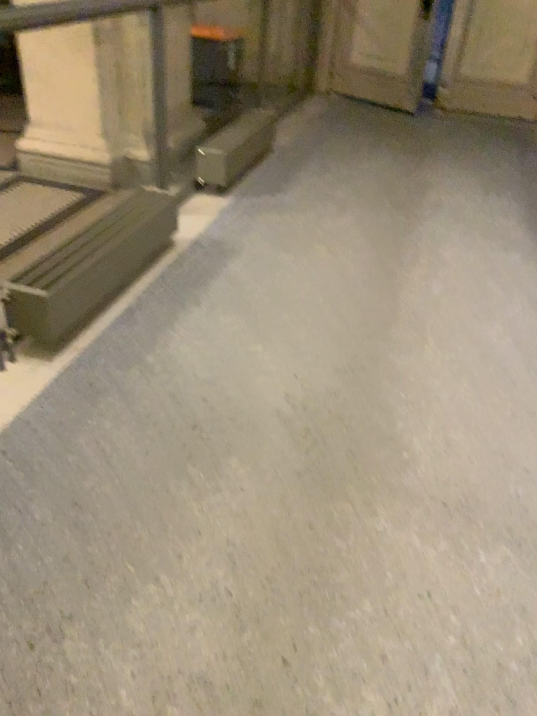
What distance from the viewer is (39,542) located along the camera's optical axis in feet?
5.57

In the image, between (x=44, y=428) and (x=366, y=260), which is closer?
(x=44, y=428)

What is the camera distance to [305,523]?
183 cm

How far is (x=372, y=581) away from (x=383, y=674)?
26cm

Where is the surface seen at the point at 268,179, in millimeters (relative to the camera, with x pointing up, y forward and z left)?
(1319, 4562, -9)

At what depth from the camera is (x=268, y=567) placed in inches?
66.3

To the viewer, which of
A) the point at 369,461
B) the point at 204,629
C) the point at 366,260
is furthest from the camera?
the point at 366,260

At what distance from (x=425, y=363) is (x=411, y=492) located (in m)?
0.81

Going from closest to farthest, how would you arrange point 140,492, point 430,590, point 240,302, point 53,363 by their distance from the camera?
1. point 430,590
2. point 140,492
3. point 53,363
4. point 240,302

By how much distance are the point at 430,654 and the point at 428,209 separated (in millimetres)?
3477

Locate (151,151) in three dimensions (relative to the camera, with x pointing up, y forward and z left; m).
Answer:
(1.35, 4.01, 0.79)

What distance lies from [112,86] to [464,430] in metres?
3.02

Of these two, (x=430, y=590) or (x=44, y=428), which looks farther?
(x=44, y=428)

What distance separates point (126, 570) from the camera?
164 cm

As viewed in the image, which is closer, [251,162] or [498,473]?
[498,473]

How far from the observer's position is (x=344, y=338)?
109 inches

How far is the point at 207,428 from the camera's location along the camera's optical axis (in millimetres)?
2168

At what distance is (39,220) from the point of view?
371 cm

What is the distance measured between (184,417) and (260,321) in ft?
2.55

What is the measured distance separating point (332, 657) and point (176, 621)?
41 cm

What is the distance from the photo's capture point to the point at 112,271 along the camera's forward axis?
2.58 meters

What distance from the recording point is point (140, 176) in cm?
407

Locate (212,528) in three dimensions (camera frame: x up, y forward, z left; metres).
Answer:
(-0.54, 1.79, 0.17)
